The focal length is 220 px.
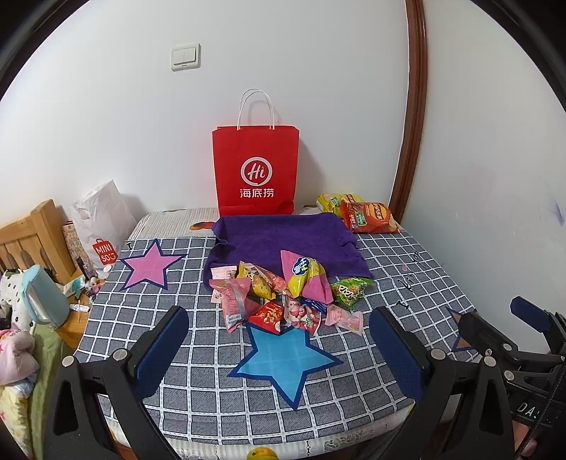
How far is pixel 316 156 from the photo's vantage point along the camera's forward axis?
688mm

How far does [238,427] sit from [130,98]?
2.787 ft

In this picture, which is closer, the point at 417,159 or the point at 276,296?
the point at 276,296

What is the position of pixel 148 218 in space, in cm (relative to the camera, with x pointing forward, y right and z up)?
(64.6, -44.9, 9.5)

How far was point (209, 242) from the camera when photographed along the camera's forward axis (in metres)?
0.548

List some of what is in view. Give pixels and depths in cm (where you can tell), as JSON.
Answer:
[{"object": "red paper bag", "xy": [255, 170], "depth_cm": 56.1}, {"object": "white wall", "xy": [105, 117]}]

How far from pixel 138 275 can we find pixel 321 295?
41.3cm

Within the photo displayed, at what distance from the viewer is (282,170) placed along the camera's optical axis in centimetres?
57.4

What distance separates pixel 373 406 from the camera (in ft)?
0.770

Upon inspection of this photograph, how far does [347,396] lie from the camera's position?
25.8cm

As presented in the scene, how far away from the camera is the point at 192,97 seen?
499 mm

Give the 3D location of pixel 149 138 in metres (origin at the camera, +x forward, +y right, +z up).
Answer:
(0.538, -0.412, 0.342)

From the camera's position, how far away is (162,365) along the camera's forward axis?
0.240 ft

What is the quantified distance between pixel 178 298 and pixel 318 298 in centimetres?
27.0

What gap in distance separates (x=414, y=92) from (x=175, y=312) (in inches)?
36.73

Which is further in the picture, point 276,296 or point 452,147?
point 452,147

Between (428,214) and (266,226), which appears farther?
(428,214)

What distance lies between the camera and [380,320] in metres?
0.094
